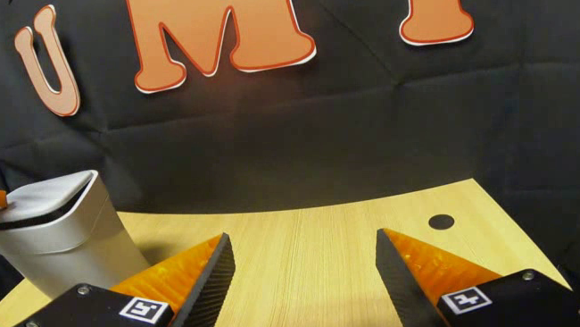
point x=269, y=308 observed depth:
43.1 cm
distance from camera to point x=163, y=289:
9.9 cm
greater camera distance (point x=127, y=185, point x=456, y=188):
point x=127, y=185
